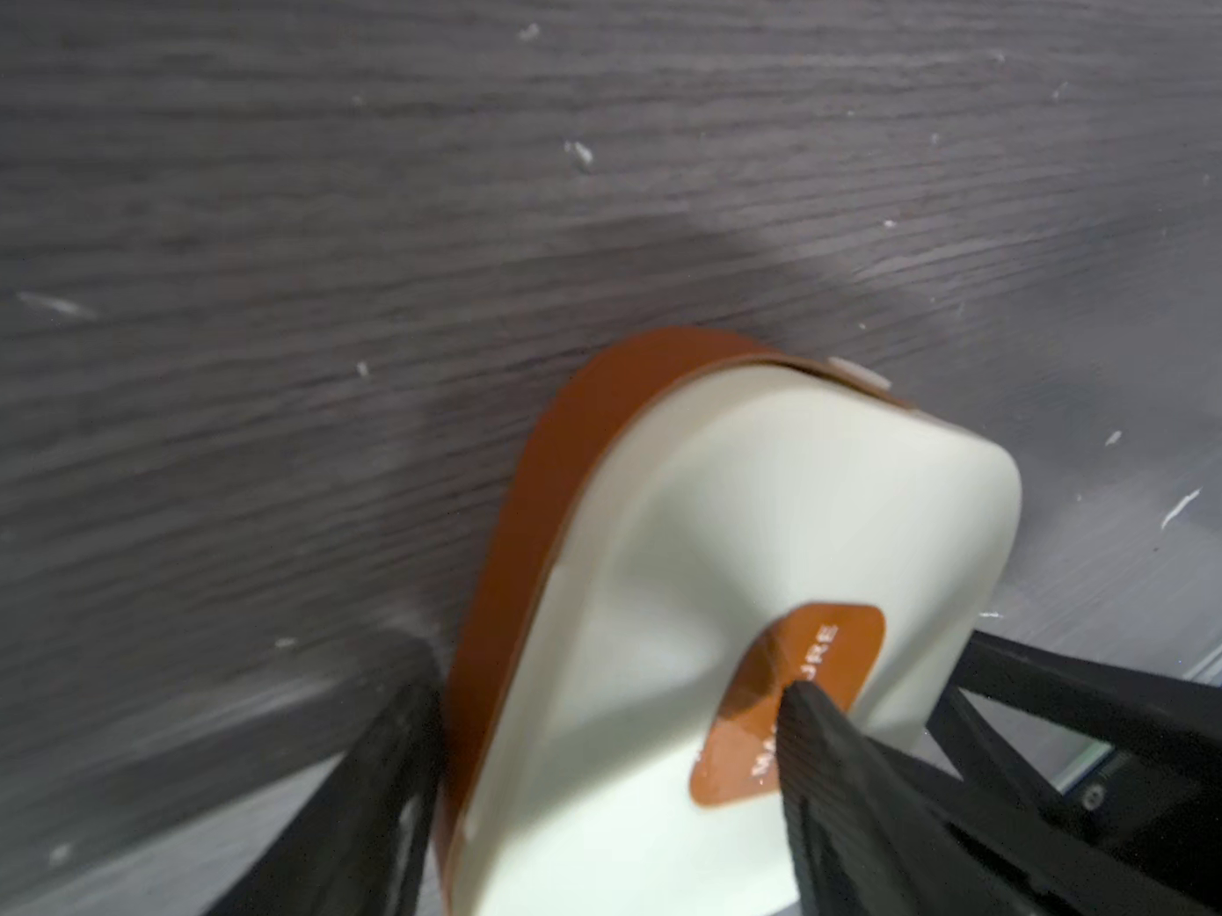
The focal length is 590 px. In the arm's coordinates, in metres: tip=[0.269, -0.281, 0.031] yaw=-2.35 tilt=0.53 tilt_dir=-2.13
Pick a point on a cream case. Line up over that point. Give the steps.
Cream case: pixel (746, 534)
Where the gripper would land: (598, 719)
Gap right in the image ≈ 0.016 m
Gap up in the image ≈ 0.035 m
Image right, in the arm's axes = (cos(yaw), sin(yaw)) = (cos(-2.35), sin(-2.35)) = (-0.703, -0.711)
Image up, in the arm's axes = (-sin(yaw), cos(yaw)) = (0.711, -0.703)
Move = gap right × image right + gap up × image up = 0.016 × (-0.703, -0.711) + 0.035 × (0.711, -0.703) = (0.014, -0.036) m
Goal = tip + move = (0.269, -0.281) + (0.014, -0.036) = (0.283, -0.317) m
Distance to move = √(0.014² + (-0.036)²) = 0.039 m
Already lined up (within 0.02 m)? 0.039 ≥ 0.02, so no
